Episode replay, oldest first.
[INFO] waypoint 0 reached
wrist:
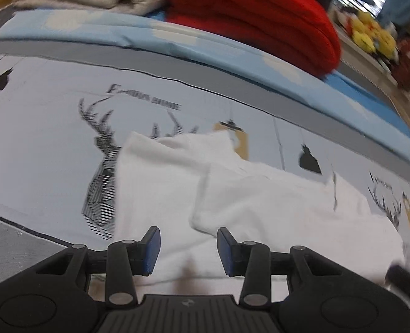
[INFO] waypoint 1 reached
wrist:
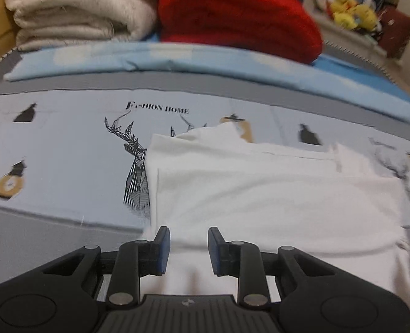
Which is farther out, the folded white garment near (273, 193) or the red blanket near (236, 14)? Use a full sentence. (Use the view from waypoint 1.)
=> Of the two, the folded white garment near (273, 193) and the red blanket near (236, 14), the farther is the red blanket.
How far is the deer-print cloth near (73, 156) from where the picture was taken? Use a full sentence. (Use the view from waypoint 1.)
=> The photo places the deer-print cloth near (73, 156) at a depth of 34.0 cm.
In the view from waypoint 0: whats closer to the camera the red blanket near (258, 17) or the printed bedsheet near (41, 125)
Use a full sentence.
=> Comparing the red blanket near (258, 17) with the printed bedsheet near (41, 125), the nearer to the camera is the printed bedsheet.
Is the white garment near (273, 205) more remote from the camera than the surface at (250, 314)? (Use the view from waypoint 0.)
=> Yes.
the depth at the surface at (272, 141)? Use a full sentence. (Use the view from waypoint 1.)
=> The surface at (272, 141) lies at roughly 43.3 cm from the camera.
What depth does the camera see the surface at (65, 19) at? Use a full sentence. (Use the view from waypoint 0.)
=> The photo places the surface at (65, 19) at a depth of 43.1 cm.
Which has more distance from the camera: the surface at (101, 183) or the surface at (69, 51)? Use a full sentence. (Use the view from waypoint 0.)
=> Seen from the camera, of the surface at (69, 51) and the surface at (101, 183) the further one is the surface at (69, 51).
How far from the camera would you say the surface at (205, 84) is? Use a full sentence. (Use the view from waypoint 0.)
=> The camera is separated from the surface at (205, 84) by 44.7 cm.
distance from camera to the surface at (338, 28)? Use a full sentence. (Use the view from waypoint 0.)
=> In camera coordinates, the surface at (338, 28) has a depth of 113.0 cm.
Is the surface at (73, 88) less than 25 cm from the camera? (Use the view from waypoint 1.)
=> No.
